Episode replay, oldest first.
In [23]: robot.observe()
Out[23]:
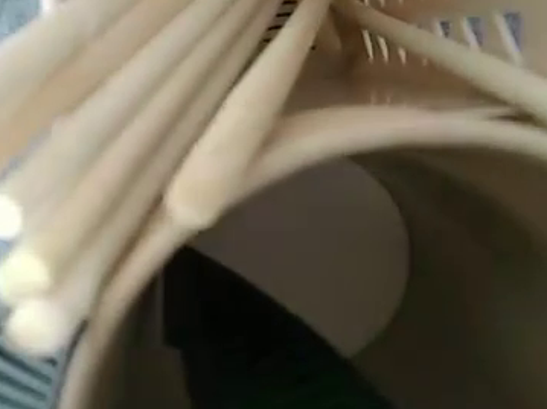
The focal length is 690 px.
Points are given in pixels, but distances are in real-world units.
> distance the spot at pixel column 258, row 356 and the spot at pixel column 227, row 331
0.9 cm
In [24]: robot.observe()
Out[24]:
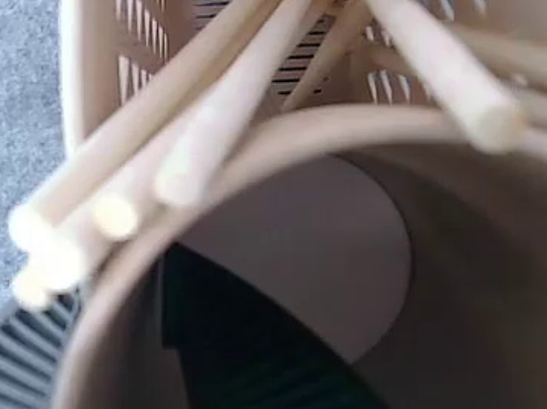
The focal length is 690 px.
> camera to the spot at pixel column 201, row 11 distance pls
22.9 cm
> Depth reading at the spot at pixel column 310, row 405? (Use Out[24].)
9.3 cm
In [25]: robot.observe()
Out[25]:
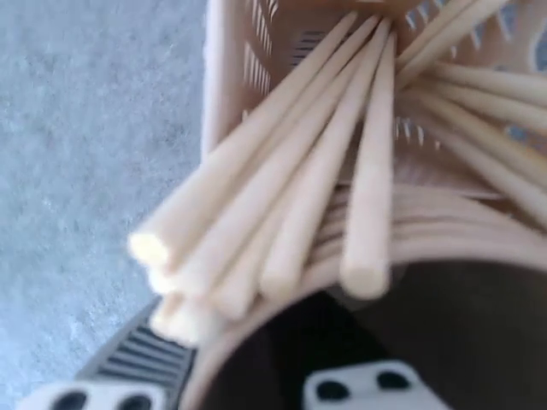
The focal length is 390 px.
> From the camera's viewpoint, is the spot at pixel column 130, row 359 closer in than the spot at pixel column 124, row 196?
yes
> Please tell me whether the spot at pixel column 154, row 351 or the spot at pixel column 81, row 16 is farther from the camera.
the spot at pixel column 81, row 16
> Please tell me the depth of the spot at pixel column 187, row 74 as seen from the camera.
25.0 cm
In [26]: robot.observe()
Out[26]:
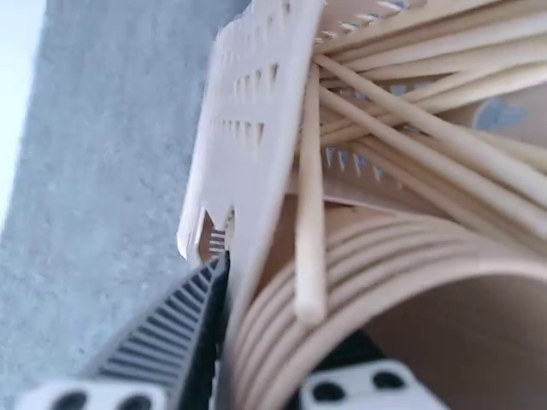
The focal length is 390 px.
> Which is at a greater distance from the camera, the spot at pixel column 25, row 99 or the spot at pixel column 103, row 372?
the spot at pixel column 25, row 99
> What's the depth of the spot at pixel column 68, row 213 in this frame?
39.1 cm
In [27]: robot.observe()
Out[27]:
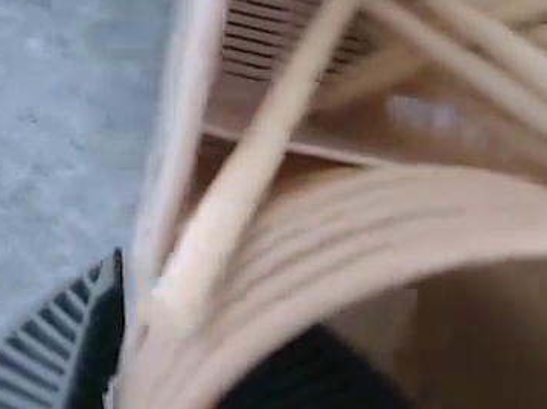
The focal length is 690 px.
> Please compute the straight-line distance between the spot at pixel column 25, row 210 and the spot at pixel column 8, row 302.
3.4 cm
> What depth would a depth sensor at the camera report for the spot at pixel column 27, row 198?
23.2 cm
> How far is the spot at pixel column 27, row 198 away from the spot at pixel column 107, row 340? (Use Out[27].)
13.7 cm
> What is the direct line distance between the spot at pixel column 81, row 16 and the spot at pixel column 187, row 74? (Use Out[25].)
7.6 cm
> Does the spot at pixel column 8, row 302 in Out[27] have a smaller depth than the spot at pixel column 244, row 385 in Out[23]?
no
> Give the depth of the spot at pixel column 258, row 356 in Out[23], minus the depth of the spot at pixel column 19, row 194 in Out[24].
-17.1 cm
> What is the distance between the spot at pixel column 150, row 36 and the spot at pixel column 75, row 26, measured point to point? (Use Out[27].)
2.5 cm
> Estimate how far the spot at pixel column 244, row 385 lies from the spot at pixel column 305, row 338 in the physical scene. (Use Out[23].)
1.5 cm
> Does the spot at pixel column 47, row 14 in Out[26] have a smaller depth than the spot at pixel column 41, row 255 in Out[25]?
no
